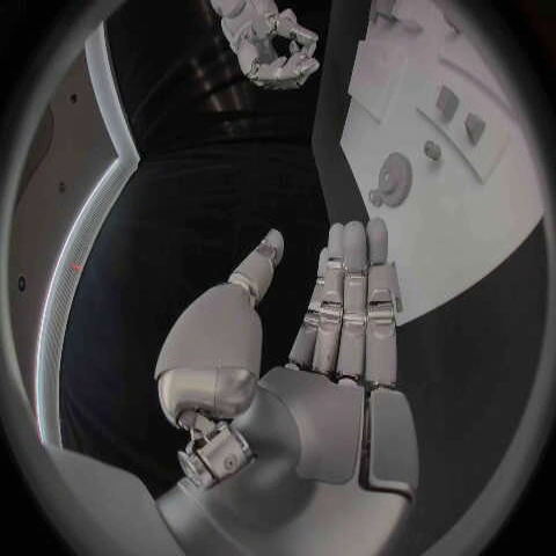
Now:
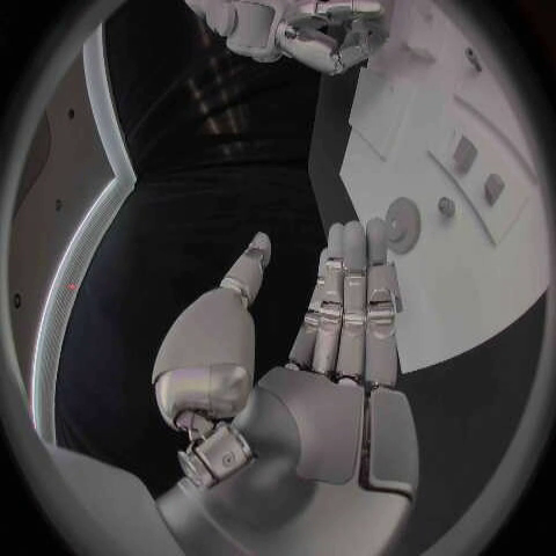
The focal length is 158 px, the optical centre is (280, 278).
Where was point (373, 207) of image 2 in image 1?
[370, 169]
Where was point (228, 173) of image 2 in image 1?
[231, 149]
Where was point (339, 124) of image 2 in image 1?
[340, 96]
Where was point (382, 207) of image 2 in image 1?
[378, 166]
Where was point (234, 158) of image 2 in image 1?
[237, 135]
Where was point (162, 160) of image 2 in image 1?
[165, 139]
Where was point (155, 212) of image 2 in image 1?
[158, 189]
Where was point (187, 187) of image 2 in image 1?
[190, 164]
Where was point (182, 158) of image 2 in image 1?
[185, 136]
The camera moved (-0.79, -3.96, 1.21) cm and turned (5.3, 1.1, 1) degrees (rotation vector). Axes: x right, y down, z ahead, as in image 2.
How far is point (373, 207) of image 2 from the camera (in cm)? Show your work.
In image 1: (370, 169)
Lens distortion: too large to triangulate
Estimated depth ≈ 23.7 cm
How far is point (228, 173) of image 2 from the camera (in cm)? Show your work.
In image 1: (231, 149)
Lens distortion: too large to triangulate
Estimated depth ≈ 120.0 cm
